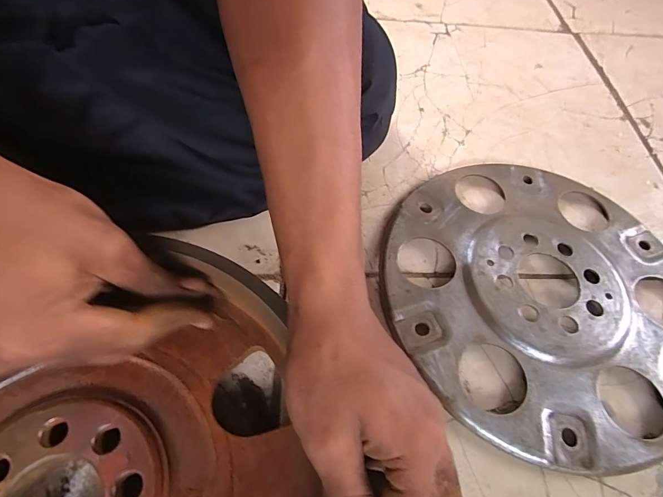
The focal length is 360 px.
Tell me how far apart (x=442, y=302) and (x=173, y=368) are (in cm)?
19.5

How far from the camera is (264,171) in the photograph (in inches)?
8.29

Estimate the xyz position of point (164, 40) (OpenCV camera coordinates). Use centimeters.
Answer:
(-10.5, -13.1, 23.7)

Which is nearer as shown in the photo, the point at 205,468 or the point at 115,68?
the point at 205,468

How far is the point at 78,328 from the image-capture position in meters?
0.177

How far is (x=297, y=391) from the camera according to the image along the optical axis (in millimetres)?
166

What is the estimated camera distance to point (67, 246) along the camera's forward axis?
0.594ft

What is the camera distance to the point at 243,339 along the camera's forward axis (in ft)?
0.801

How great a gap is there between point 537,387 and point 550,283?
9.8 cm

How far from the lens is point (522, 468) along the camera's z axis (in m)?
0.226

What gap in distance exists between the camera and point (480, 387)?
0.254 m

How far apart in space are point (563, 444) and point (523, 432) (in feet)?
0.087

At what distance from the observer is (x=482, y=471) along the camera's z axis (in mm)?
223

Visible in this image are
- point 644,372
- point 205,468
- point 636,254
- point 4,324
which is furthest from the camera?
point 636,254

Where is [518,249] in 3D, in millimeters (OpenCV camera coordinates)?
(158, 1, 302)

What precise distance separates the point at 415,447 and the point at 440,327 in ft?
0.403

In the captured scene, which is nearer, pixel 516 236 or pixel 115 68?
pixel 115 68

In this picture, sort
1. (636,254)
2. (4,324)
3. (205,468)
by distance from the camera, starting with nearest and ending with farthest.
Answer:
(4,324) → (205,468) → (636,254)

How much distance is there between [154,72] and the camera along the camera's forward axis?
248 millimetres

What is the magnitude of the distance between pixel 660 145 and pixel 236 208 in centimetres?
47.2

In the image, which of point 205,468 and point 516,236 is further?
point 516,236

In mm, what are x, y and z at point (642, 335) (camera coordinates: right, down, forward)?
(239, 67, 270)

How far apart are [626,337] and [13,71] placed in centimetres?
49.9
